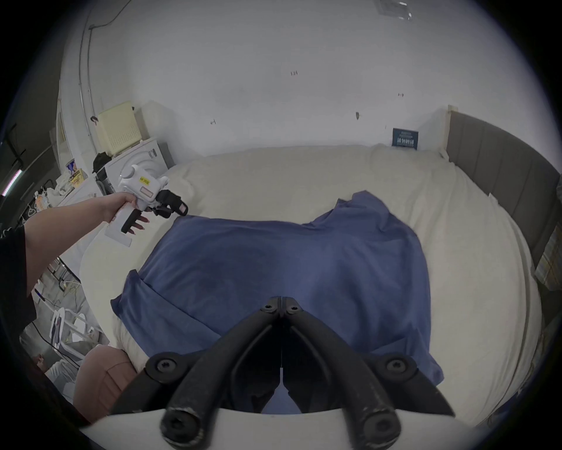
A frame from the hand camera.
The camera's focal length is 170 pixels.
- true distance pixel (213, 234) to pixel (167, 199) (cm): 17.7
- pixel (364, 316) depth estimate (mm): 198
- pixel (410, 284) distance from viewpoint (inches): 8.1
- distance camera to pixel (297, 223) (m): 0.381
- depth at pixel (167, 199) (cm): 39.3
